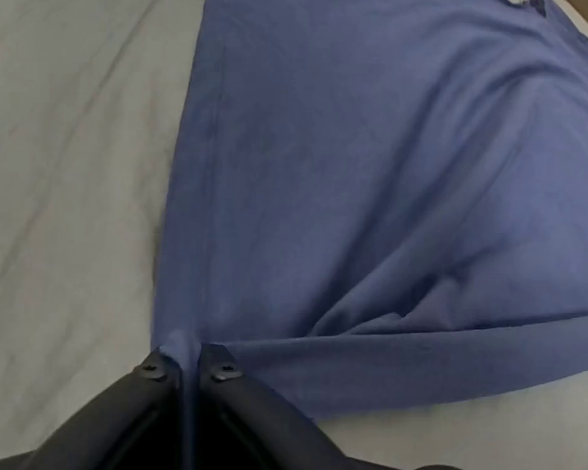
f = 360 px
(1) Identify whichever of the point at 344,395 and the point at 257,455 lies farther from the camera.
Solution: The point at 344,395
(2) Identify whichever of the point at 317,61 and the point at 315,315 lies farther from the camera.
Solution: The point at 317,61
(3) What's the range from the camera to the point at 262,250 (inches)?
Solution: 5.8 inches
(4) Looking at this photo, what's the depth of the point at 54,267 (inches)?
Solution: 4.6 inches
(5) Work out how far the point at 130,228 is from the camera's viewpoint. (Unit: inches)
Solution: 5.2 inches
(6) What is the distance between the point at 130,228 and the point at 344,395, measured point to point (inches)?
Solution: 4.4 inches
